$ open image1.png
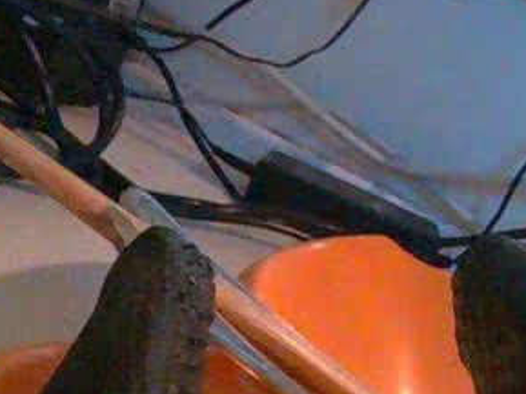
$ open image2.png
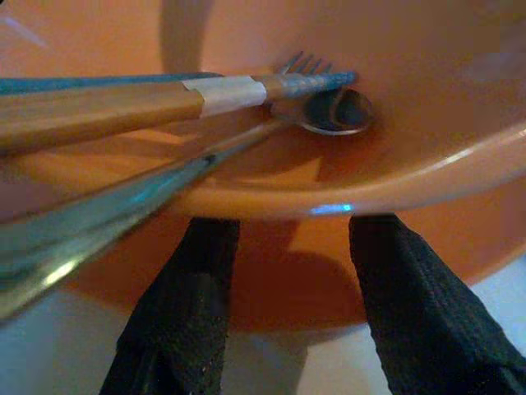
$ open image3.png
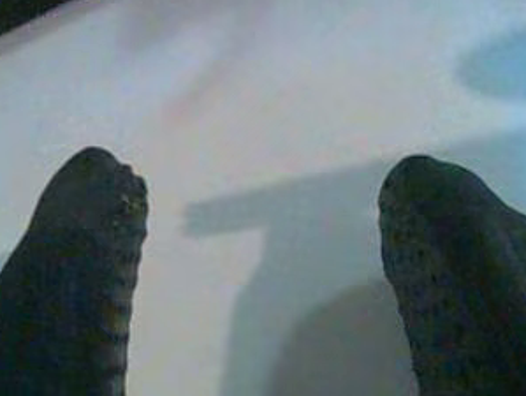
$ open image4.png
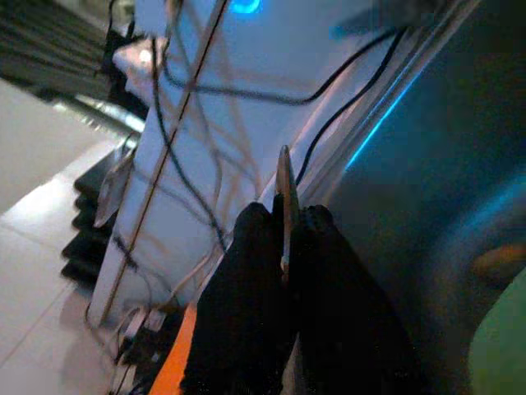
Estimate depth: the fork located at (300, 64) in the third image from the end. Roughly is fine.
About 14 cm.
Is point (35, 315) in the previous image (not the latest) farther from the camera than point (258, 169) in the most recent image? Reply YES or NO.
NO.
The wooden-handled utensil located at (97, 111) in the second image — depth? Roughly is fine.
About 6 cm.
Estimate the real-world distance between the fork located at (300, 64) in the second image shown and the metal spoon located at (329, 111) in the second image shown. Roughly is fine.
About 3 cm.
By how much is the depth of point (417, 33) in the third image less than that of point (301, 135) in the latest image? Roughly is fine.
29 cm.
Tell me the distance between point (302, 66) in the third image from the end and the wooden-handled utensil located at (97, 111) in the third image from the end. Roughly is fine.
About 10 cm.
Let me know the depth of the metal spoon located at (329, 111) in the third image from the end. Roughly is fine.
About 13 cm.
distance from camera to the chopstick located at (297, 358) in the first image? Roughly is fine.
About 15 cm.
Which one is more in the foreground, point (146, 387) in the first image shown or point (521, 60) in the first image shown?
Point (146, 387) in the first image shown.
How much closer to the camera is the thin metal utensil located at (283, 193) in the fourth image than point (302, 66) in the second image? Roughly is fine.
5 cm.
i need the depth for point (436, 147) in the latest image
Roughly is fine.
About 32 cm.
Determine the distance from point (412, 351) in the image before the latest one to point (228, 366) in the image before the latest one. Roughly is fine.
About 3 cm.
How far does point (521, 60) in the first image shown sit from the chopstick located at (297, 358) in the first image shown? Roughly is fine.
About 38 cm.
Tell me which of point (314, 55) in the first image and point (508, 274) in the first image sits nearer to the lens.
Point (508, 274) in the first image.
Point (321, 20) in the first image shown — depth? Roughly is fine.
About 52 cm.
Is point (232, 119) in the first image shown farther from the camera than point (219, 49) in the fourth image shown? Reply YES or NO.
YES.
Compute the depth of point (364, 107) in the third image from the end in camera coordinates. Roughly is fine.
About 13 cm.
